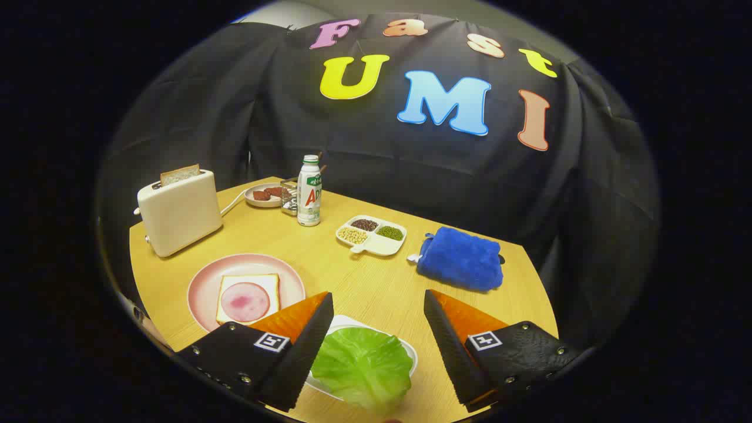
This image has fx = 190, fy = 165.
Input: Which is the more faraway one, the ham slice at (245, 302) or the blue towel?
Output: the blue towel
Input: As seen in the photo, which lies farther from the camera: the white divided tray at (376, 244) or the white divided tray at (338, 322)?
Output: the white divided tray at (376, 244)
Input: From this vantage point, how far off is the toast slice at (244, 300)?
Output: 20.6 cm
